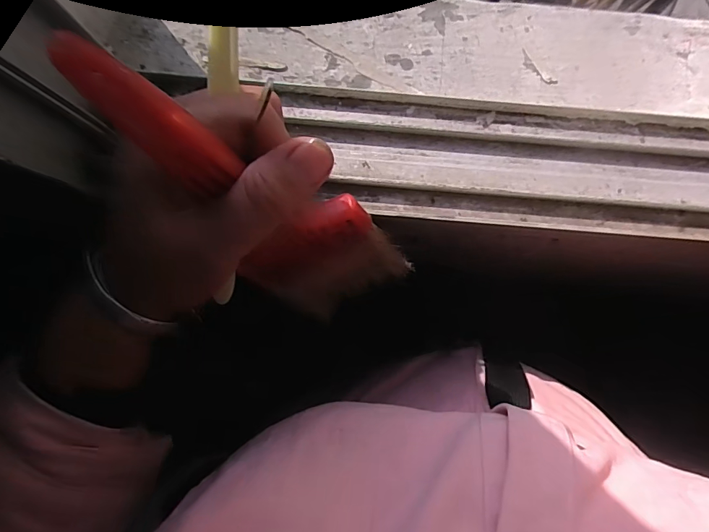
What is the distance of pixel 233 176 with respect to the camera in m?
0.150

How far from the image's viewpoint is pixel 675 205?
9.44 inches

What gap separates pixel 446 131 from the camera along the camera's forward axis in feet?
0.796

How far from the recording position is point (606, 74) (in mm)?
258

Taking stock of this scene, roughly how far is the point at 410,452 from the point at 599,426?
17.3cm

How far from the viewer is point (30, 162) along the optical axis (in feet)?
0.572

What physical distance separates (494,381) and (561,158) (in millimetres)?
140

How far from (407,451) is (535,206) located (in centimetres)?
14.3

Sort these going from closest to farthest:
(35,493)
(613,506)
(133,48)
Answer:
(613,506) < (35,493) < (133,48)

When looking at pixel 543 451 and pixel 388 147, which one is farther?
pixel 388 147

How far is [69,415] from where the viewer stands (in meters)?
0.191

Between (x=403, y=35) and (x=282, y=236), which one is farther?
(x=403, y=35)

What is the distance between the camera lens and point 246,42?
9.86 inches

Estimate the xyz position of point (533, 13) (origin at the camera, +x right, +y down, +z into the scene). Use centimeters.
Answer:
(10.5, -14.8, 25.9)

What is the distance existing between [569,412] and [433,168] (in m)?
0.182

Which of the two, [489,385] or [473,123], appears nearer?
[473,123]

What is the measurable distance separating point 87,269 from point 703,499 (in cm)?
26.2

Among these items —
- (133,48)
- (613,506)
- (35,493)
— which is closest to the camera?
(613,506)

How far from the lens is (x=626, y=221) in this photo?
0.784 ft

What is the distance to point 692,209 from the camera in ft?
0.783

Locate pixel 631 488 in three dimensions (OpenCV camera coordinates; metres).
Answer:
(0.114, 0.091, 0.182)

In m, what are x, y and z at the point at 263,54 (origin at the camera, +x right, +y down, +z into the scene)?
(-0.052, -0.120, 0.251)

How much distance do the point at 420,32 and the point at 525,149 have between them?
9.1 cm
